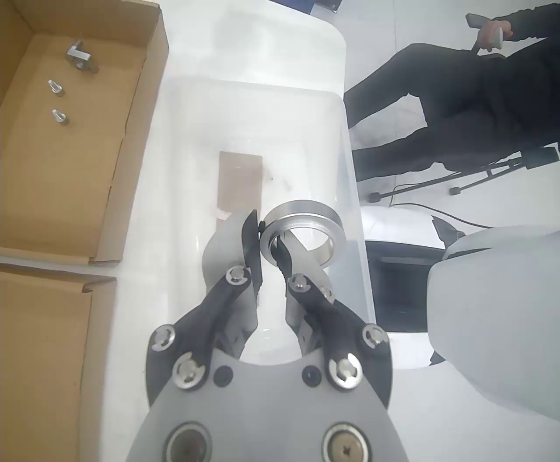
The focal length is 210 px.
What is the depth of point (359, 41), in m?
1.346
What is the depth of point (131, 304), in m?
0.248
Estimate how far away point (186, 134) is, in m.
0.289
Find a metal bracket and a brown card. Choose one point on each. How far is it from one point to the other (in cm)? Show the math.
Metal bracket: at (80, 57), depth ~ 24.1 cm
Brown card: at (239, 180), depth ~ 29.6 cm
Gap in the image plane ~ 25.3 cm
Depth gap = 29.6 - 24.1 = 5.5 cm
Distance = sqrt(gap in the image plane**2 + depth gap**2) = sqrt(25.3**2 + 5.5**2) = 25.9 cm
